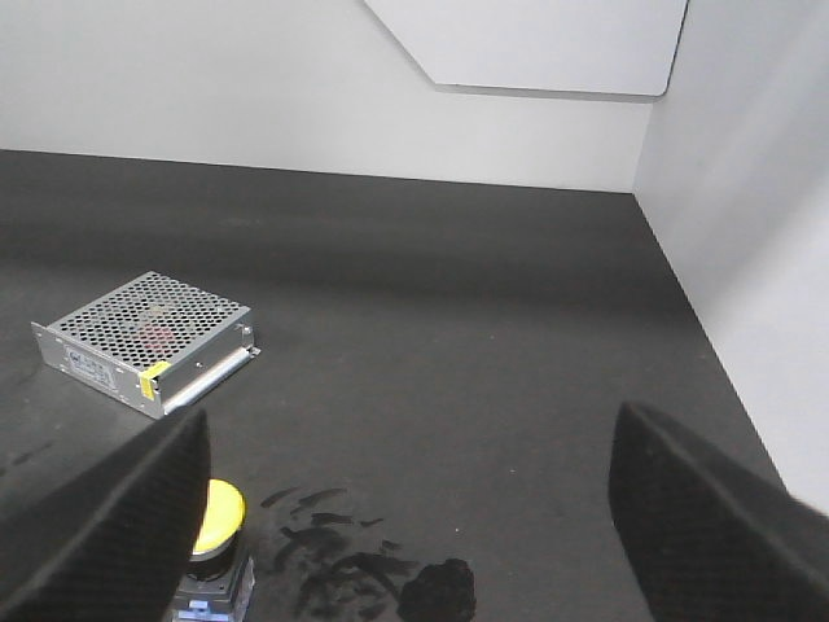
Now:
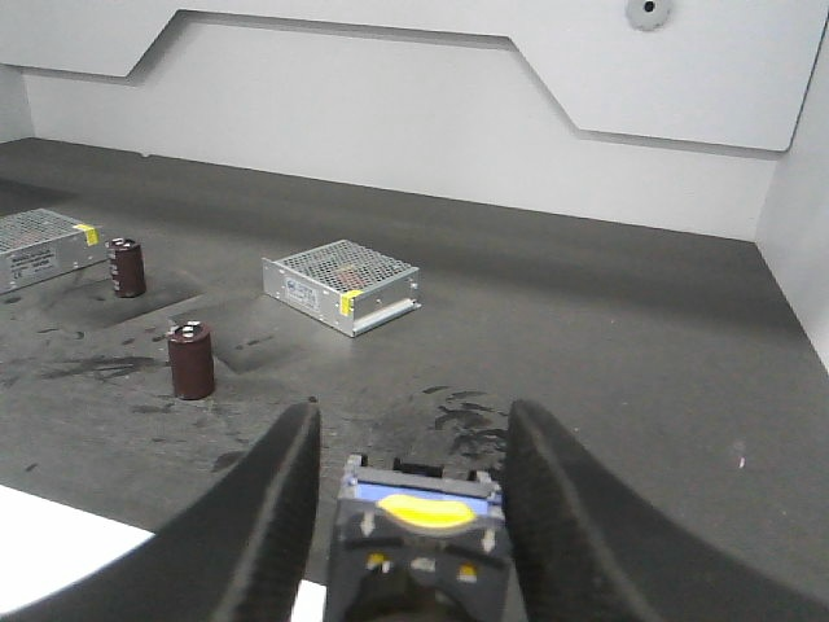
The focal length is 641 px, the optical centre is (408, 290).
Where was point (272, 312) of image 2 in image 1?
[55, 396]
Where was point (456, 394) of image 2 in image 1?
[304, 500]
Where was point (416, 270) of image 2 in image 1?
[246, 311]
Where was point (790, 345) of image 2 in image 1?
[686, 341]
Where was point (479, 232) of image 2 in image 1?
[334, 220]
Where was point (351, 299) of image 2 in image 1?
[153, 380]
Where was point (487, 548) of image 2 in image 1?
moved
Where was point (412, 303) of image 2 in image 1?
[247, 352]
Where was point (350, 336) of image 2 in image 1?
[162, 422]
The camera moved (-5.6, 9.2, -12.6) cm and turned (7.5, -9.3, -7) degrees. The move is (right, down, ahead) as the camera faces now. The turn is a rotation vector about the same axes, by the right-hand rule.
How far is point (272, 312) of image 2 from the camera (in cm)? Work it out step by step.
Same point in image 1: (55, 396)
Lens distortion: small
With the camera's turn undone = (55, 396) rotated by (-7.5, 9.3, 7) degrees = (159, 437)
Disparity in y = 437 - 312 = 125 px
Pixels from centre = 437 - 290 = 147 px
Depth = (focal length · move down - pixels from centre · move ahead) / disparity = (641 · 9.2 - 147 · (-12.6)) / 125 = (5897.2 - (-1852.2)) / 125 = 7749.4 / 125 = 62.0 cm
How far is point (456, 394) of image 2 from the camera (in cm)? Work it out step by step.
Same point in image 1: (304, 500)
Lens distortion: small
With the camera's turn undone = (304, 500) rotated by (-7.5, 9.3, 7) degrees = (375, 584)
Disparity in y = 584 - 394 = 190 px
Pixels from centre = 584 - 290 = 294 px
Depth = (focal length · move down - pixels from centre · move ahead) / disparity = (641 · 9.2 - 294 · (-12.6)) / 190 = (5897.2 - (-3704.4)) / 190 = 9601.6 / 190 = 50.5 cm
